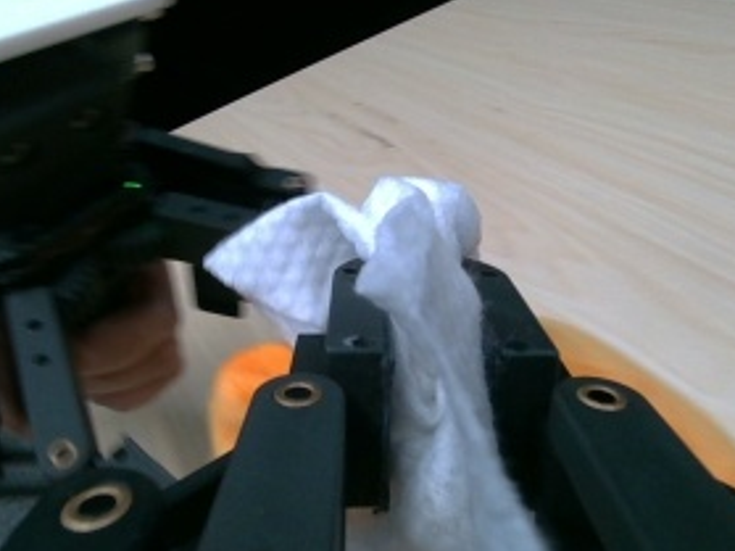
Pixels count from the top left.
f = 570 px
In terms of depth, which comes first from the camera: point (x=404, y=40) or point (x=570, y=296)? Point (x=570, y=296)
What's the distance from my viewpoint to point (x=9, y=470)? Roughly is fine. 12 centimeters
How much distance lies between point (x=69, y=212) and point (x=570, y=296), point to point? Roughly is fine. 22 centimeters
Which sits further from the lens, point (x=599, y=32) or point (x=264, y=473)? Point (x=599, y=32)
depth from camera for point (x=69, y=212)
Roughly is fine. 16 centimeters
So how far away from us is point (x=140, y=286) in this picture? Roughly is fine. 18 centimeters
